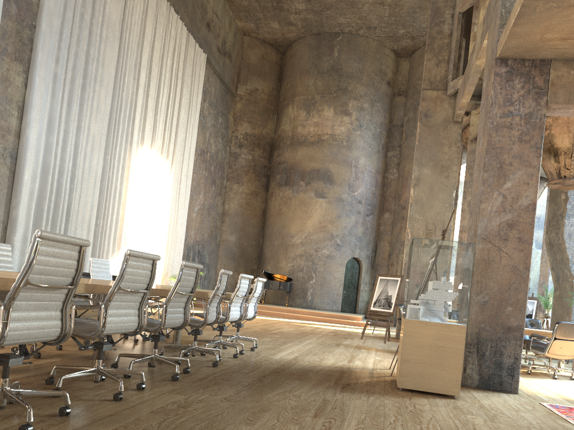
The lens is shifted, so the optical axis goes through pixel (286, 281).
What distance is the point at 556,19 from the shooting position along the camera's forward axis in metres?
4.89

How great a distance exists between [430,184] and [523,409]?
29.2ft

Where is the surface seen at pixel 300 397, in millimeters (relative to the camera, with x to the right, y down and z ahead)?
(114, 961, 4086)

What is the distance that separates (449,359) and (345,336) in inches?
260

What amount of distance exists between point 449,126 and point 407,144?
813 centimetres

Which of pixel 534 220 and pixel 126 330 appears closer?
pixel 126 330

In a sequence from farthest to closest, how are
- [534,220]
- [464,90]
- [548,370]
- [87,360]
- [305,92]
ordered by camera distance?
[305,92] → [464,90] → [548,370] → [534,220] → [87,360]

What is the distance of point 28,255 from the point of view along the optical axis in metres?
2.41

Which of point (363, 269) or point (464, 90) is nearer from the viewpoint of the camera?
point (464, 90)

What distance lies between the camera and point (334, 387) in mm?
4699

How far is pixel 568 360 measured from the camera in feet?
35.1

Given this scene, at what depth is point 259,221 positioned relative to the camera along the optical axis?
71.2 feet

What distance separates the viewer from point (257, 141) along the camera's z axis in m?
21.3

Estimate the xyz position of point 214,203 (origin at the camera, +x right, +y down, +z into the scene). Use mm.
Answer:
(-2889, -3109, 19608)

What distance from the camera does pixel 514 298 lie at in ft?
18.4

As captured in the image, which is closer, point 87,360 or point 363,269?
point 87,360

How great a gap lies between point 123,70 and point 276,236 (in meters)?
9.79

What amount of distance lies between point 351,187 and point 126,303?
56.4 ft

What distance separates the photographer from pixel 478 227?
225 inches

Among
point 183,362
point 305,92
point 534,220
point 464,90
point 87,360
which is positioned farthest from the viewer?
point 305,92

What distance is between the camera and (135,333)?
12.3 feet

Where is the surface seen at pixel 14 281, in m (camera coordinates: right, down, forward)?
(-1.44, 0.00, 2.60)

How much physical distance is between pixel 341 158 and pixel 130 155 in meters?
9.49
